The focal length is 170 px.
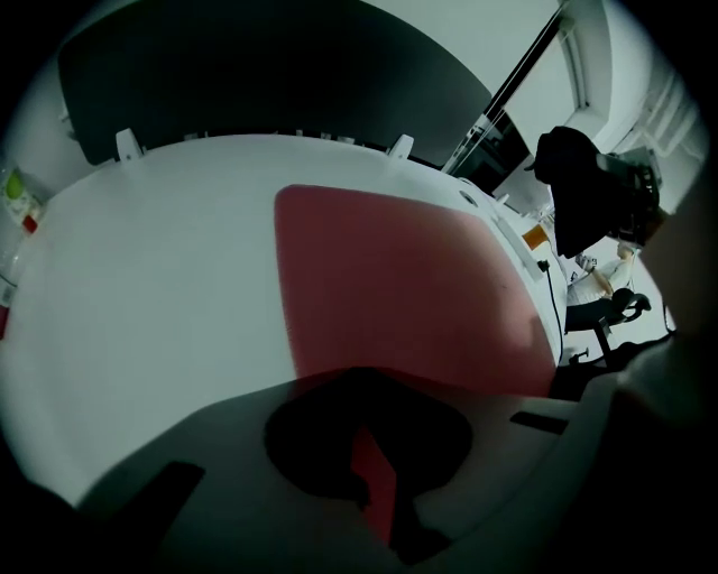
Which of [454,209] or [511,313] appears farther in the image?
[454,209]

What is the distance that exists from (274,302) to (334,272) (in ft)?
0.174

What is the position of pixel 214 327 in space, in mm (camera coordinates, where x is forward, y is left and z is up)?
(89, 94, -27)

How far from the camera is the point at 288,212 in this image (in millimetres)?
153

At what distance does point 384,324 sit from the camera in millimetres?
132

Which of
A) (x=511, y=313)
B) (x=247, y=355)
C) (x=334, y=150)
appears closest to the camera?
(x=247, y=355)

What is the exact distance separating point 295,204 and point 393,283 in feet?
0.421

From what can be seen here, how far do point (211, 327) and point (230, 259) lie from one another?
0.178ft

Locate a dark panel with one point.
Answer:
(270,79)

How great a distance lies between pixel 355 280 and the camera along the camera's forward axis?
0.142 metres

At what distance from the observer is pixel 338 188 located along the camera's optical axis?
0.196 m

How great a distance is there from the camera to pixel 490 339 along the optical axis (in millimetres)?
166

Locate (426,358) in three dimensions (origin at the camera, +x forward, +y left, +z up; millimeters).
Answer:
(137, -59, -63)

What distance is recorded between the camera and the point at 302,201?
167 millimetres

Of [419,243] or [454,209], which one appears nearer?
[419,243]

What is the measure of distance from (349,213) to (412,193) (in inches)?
6.14

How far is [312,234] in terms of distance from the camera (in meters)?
0.150

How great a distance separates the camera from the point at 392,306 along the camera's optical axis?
5.60 inches
